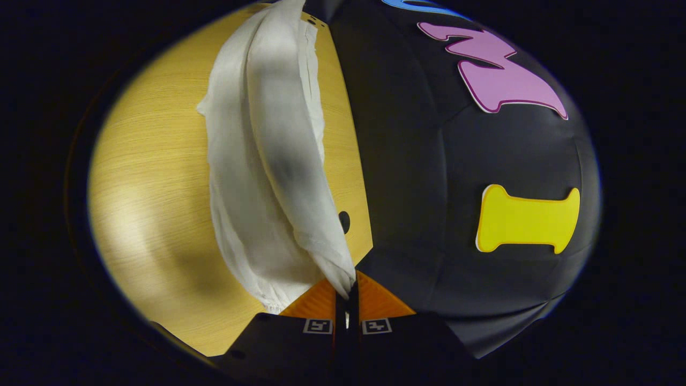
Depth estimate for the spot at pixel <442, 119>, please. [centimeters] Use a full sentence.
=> The spot at pixel <442, 119> has a depth from the camera of 28.6 centimeters.
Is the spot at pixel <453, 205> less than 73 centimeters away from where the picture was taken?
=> yep
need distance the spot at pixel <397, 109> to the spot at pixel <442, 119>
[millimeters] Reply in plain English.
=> Straight-line distance, the spot at pixel <397, 109> to the spot at pixel <442, 119>: 115 millimeters.
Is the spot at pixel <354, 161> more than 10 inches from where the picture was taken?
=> yep
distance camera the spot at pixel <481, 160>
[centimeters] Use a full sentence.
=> The estimated depth of the spot at pixel <481, 160> from the camera is 25.6 centimeters.
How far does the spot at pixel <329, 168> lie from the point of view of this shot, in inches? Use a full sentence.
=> Relative to the camera, the spot at pixel <329, 168> sits at a depth of 14.4 inches.
